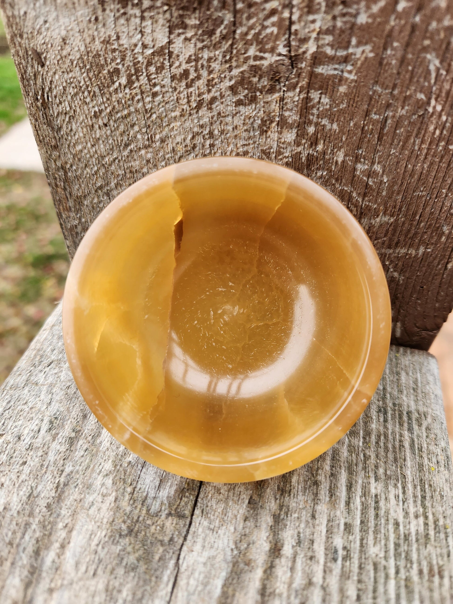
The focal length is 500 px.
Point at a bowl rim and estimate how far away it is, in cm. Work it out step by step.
Pixel: (369, 361)
Edges: (62, 313), (388, 334)
Apparent size = √((388 − 62)² + (334 − 313)²) = 327 px
Actual size ≈ 9.7 cm
Distance = focal length × actual size / apparent size = 500 × 9.7 / 327 = 14.8 cm
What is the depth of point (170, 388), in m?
0.166
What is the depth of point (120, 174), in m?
0.189
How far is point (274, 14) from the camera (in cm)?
14.4
